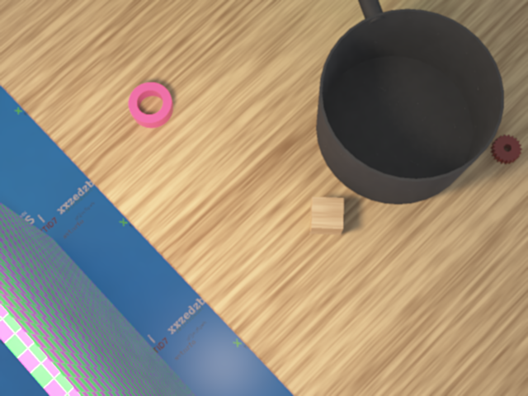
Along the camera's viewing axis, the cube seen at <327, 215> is eighty-seven centimetres out.
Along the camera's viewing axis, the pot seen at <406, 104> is ninety-four centimetres out.
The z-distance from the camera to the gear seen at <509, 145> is ninety-one centimetres.
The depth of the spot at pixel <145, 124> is ninety-two centimetres.
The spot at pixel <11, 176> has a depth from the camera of one hundred eighty-three centimetres.
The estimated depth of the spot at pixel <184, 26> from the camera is ninety-seven centimetres.
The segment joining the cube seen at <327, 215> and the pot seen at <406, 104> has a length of eighteen centimetres.
